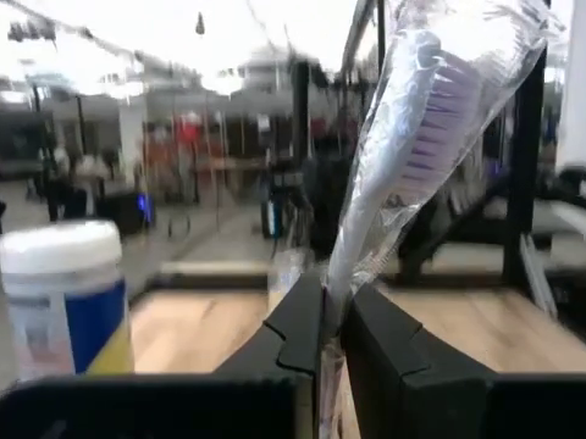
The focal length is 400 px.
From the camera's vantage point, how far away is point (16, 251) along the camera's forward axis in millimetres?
354

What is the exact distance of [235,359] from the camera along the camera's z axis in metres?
0.063

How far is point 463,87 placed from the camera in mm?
81

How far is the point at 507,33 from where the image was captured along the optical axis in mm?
85

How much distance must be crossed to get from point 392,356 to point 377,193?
3.5cm

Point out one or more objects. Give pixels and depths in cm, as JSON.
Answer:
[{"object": "wrapped toothbrush", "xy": [413, 134], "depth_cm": 8.1}]

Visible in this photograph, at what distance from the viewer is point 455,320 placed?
630mm

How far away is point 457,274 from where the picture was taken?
76.4 cm

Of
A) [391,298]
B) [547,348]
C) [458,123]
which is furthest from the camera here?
[391,298]

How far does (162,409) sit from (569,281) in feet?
2.832

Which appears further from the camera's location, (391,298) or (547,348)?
(391,298)

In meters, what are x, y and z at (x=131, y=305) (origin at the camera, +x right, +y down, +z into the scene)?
(-0.305, 0.163, 0.742)

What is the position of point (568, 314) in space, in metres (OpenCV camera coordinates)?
(0.511, 0.176, 0.724)

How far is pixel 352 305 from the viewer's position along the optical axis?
8.8 cm

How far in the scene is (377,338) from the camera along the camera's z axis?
0.070 meters

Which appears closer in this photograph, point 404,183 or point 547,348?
point 404,183

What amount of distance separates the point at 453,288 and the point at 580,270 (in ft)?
0.758

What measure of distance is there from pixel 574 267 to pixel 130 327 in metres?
0.769
